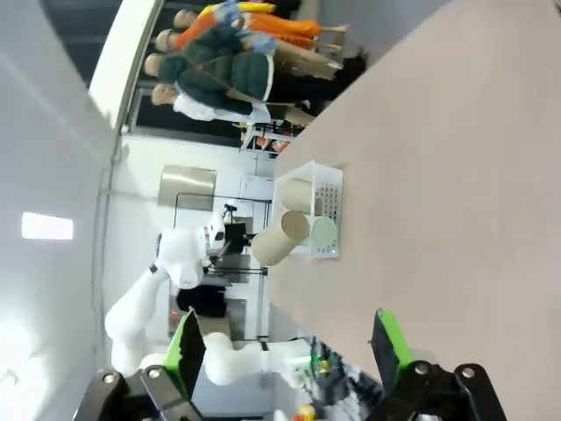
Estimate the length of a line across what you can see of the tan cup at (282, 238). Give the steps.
Actual span ~ 6.6 cm
Endpoints: (270, 225), (291, 249)
Span in the image = sqrt((291 - 270)**2 + (249 - 225)**2) = 32 px
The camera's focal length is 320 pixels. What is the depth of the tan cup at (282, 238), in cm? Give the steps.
Distance = focal length * actual span / span in the image = 320 * 6.6 / 32 = 66.0 cm
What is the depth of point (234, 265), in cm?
443.6
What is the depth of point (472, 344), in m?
0.304
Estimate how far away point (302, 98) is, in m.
2.165
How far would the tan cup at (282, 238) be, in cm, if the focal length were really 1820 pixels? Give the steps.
Distance = focal length * actual span / span in the image = 1820 * 6.6 / 32 = 375.4 cm
